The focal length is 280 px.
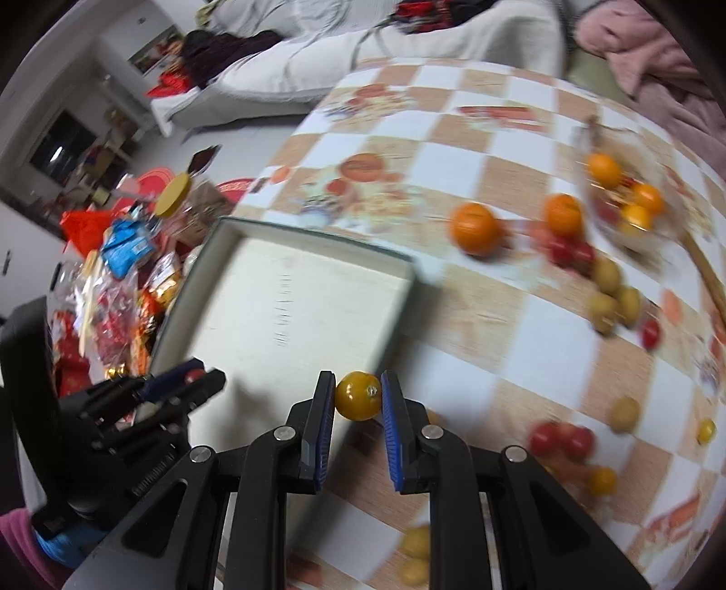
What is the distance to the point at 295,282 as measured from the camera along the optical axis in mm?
235

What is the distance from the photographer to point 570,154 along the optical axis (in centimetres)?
18.8

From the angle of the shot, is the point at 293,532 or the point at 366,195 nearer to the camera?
the point at 293,532

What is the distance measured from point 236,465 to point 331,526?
156 millimetres

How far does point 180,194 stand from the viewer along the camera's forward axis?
16.60 inches

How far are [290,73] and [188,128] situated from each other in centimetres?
160.8

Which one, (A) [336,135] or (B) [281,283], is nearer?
(B) [281,283]

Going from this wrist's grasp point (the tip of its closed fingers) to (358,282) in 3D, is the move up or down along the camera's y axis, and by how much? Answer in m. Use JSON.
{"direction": "up", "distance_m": 0.058}

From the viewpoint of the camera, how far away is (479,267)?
19.1 centimetres

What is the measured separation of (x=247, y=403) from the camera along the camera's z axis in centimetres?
21.3

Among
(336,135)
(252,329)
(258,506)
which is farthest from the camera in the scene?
(336,135)

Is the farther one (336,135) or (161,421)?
(336,135)

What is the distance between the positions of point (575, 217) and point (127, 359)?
0.777m

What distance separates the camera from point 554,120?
203mm

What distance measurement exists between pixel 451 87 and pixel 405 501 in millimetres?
445

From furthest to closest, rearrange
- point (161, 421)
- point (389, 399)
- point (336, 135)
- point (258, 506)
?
1. point (336, 135)
2. point (161, 421)
3. point (389, 399)
4. point (258, 506)

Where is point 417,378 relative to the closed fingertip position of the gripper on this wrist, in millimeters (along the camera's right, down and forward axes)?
(40, 10, 53)

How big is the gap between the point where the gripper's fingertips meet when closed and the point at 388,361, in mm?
66

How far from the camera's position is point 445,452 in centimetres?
6.5

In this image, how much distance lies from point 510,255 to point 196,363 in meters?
0.257

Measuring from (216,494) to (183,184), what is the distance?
1.834 ft

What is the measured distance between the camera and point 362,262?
0.215 m

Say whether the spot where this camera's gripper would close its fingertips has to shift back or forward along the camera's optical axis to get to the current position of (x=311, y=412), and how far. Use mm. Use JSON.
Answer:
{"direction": "back", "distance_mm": 44}

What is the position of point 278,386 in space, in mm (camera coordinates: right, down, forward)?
(-61, 61, 209)

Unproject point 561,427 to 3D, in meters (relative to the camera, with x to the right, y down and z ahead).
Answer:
(0.137, 0.078, 0.136)

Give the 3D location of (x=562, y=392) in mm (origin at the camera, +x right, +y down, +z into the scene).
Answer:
(139, 56, 144)

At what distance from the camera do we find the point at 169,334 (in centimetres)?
24.1
